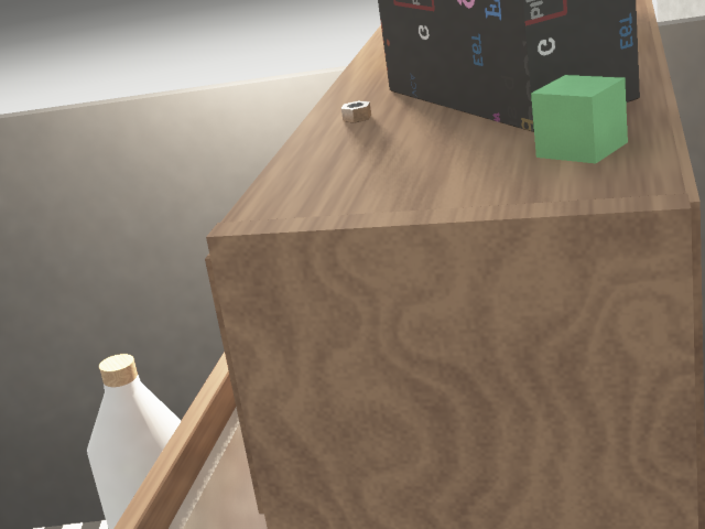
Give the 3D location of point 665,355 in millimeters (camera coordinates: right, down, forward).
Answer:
(112, 33, 391)

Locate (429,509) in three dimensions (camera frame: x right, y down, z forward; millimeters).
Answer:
(31, 99, 439)

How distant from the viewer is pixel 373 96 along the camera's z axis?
22.28 inches

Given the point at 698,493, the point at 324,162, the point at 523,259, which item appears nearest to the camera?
the point at 523,259

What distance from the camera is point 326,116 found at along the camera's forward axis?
1.783 feet

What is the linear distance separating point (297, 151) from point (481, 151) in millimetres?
88

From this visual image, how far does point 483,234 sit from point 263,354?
0.100 meters

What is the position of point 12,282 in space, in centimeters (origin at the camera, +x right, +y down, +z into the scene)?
(-41.4, 2.2, 133.0)

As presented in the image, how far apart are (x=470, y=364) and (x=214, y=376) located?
275mm

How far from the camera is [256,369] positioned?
1.405ft

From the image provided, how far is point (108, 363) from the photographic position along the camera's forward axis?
953 millimetres

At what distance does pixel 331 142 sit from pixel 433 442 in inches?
5.95

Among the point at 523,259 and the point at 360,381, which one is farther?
the point at 360,381

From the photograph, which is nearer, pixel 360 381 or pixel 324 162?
pixel 360 381

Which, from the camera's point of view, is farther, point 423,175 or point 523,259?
point 423,175

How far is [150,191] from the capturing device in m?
1.282

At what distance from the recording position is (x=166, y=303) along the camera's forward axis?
1339mm

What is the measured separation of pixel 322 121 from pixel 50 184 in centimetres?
81.9

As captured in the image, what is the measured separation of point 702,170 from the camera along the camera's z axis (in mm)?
1268

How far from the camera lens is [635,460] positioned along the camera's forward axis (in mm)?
411

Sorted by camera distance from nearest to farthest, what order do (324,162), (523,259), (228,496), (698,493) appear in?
(523,259) < (698,493) < (324,162) < (228,496)

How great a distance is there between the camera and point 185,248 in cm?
131.1

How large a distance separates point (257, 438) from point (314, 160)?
0.405ft
